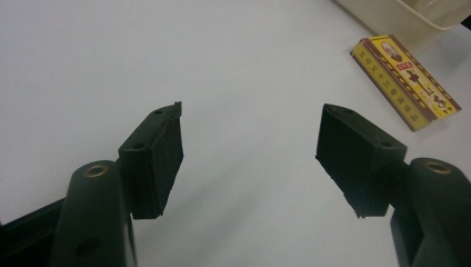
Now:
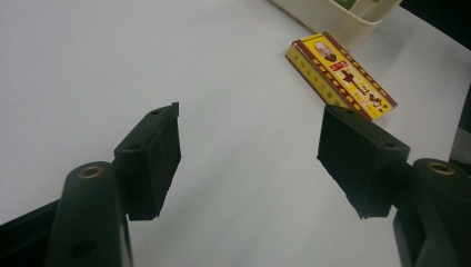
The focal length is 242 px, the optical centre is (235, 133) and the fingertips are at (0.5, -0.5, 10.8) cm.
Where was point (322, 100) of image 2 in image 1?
[383, 96]
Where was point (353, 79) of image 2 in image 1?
[418, 80]
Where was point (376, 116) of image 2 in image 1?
[440, 116]
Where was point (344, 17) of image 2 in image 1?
[414, 19]
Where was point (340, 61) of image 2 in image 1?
[405, 62]
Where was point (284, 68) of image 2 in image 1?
[348, 63]
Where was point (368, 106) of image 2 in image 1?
[433, 105]
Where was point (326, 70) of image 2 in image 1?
[392, 68]
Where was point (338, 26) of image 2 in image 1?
[404, 29]
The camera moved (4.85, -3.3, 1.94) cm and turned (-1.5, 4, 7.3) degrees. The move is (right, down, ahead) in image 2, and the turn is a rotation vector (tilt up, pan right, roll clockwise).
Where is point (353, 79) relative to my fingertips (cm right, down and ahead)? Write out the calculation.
Same point in image 1: (418, 80)
Lens distortion: small
With the camera's turn undone = (418, 80) rotated by (1.5, -4, -7.3) degrees = (386, 55)
Shift in x = 386 - 353 = 33 px
Pixels from centre = 386 - 235 = 151 px
Depth = (focal length · move right - pixels from centre · move ahead) / shift = (242 · 4.85 - 151 · 1.94) / 33 = (1173.7 - 292.94) / 33 = 880.76 / 33 = 26.7 cm
Right of the camera = (x - centre x) · depth / focal length = (353 - 235) · 26.7 / 242 = 13.0 cm
Down from the camera = (y - centre y) · depth / focal length = (79 - 133) · 26.7 / 242 = -6.0 cm
From the fingertips = (right, down, depth) - fingertips = (13.0, -6.0, 26.7) - (0.5, -0.5, 10.8) = (12.5, -5.5, 15.9) cm
Between the fingers? no
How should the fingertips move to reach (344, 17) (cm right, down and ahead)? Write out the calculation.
Same point in image 1: (414, 19)
Lens distortion: small
With the camera's turn undone = (414, 19) rotated by (1.5, -4, -7.3) degrees = (376, -4)
Shift in x = 376 - 344 = 32 px
Pixels from centre = 376 - 235 = 141 px
Depth = (focal length · move right - pixels from centre · move ahead) / shift = (242 · 4.85 - 141 · 1.94) / 32 = (1173.7 - 273.54) / 32 = 900.16 / 32 = 28.1 cm
Right of the camera ≈ 12.8 cm
Down from the camera ≈ -13.6 cm
From the fingertips = (right, down, depth) - fingertips = (12.8, -13.6, 28.1) - (0.5, -0.5, 10.8) = (12.3, -13.1, 17.3) cm
Between the fingers? no
